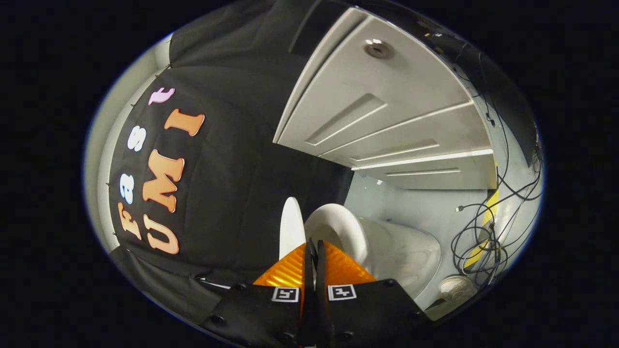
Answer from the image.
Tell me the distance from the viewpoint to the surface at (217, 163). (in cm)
Roughly 84.5 cm from the viewpoint.
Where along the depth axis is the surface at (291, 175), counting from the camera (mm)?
Approximately 1053 mm.
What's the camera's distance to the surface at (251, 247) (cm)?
104.6 cm, roughly.
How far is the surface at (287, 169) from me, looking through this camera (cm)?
Close to 103.1 cm.
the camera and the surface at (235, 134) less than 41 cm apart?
nope
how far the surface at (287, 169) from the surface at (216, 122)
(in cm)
Straight line: 59.4 cm.
